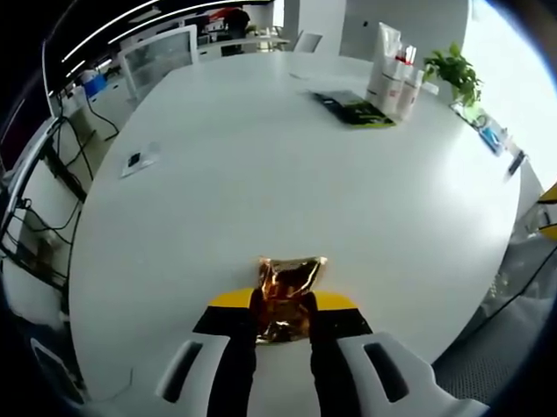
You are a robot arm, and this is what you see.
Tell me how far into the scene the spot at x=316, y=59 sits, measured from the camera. 23.8 inches
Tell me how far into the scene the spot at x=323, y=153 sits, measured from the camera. 8.0 inches
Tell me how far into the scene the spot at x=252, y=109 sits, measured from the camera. 10.6 inches
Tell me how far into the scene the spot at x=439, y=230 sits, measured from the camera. 5.7 inches
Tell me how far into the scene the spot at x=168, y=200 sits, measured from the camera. 6.6 inches
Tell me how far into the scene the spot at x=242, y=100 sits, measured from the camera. 11.5 inches
